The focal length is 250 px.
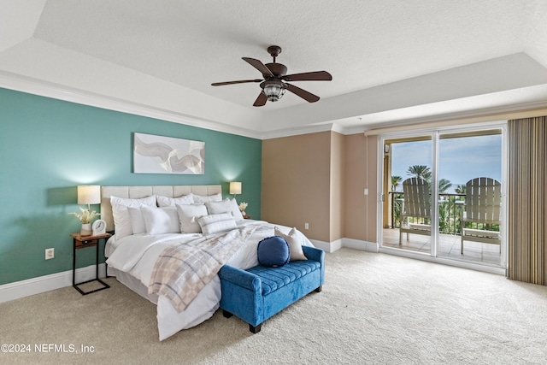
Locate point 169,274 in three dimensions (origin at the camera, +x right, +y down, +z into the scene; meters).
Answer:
(-0.96, 0.86, 2.36)

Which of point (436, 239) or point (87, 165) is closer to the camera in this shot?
point (87, 165)

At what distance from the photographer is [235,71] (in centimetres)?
333

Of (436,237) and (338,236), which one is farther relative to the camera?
(338,236)

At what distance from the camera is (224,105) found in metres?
4.61

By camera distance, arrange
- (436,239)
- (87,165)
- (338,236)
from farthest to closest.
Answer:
(338,236)
(436,239)
(87,165)

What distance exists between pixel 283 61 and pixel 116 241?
3.14 meters

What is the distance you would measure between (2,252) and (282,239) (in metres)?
3.15

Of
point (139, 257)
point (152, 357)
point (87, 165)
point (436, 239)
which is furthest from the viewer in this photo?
point (436, 239)

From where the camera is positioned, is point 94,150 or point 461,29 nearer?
point 461,29

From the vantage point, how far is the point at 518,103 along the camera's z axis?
349 cm

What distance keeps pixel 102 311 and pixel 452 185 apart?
206 inches

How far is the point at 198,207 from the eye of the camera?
3.78 m

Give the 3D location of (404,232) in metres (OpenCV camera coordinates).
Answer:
(2.52, 0.97, 4.90)

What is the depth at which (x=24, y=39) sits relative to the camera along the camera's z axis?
2.49 m

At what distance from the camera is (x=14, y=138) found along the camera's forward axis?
9.58 ft

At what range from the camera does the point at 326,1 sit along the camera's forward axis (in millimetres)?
2047

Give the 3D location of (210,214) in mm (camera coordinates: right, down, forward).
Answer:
(-966, 486, 3920)

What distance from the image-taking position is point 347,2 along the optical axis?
2059mm

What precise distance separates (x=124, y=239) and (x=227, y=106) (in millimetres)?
2771

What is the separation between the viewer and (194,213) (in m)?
3.63

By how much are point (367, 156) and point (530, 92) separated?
94.8 inches

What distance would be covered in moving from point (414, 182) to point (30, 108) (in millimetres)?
5778
